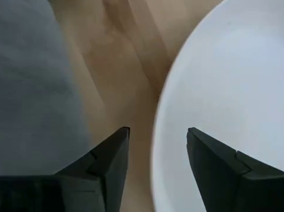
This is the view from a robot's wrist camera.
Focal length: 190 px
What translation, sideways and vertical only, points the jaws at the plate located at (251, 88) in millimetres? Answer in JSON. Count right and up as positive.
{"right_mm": 90, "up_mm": 8}
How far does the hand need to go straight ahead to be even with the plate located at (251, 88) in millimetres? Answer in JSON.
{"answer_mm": 78}
